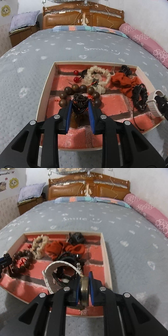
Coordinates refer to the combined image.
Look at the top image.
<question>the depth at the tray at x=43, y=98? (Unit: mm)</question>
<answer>Close to 156 millimeters.</answer>
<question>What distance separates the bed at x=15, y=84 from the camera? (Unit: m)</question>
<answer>The depth is 0.198 meters.</answer>
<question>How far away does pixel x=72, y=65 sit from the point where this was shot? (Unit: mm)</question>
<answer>It's roughly 257 millimeters from the lens.</answer>
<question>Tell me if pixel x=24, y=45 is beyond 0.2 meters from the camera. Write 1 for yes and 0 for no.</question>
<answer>1</answer>
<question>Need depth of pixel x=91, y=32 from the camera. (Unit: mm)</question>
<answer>About 966 millimeters from the camera.</answer>
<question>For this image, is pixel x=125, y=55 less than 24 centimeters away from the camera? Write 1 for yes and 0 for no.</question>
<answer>0</answer>
